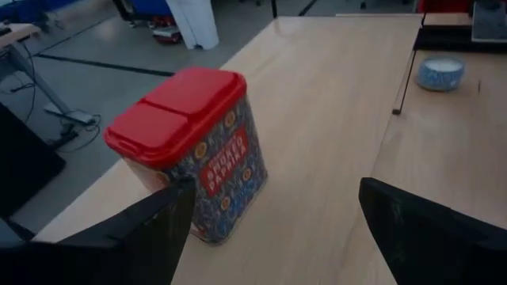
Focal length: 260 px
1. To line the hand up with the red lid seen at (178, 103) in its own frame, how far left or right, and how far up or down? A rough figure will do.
Left 4 centimetres / up 3 centimetres.
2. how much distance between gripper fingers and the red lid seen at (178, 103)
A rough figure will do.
6 centimetres.
